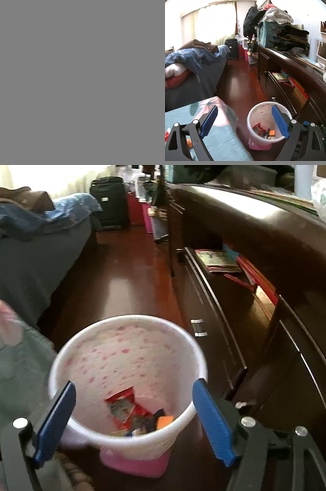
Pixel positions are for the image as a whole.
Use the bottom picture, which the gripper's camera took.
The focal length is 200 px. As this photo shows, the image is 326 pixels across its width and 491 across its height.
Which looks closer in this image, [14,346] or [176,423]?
[176,423]

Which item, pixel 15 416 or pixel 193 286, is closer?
pixel 15 416

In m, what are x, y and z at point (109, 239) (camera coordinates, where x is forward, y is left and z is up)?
(2.044, 0.576, 1.004)

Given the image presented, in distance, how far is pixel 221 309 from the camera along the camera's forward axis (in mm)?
459

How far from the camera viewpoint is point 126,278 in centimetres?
133.9

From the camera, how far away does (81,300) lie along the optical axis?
3.799 ft

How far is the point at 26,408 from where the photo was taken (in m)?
0.224

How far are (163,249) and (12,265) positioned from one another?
4.551 feet

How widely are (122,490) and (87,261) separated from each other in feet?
5.522

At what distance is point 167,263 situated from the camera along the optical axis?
1495mm

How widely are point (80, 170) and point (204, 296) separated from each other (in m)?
2.746

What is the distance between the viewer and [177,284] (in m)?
1.094

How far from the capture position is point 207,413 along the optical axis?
90 millimetres

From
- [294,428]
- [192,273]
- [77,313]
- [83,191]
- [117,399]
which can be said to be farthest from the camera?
[83,191]

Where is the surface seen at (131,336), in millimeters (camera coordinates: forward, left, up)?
(357, 57, -15)

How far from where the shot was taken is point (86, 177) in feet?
6.585

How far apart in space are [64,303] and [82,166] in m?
2.230

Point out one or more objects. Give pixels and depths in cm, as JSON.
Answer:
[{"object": "dark wooden cabinet", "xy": [297, 309], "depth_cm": 17.9}]
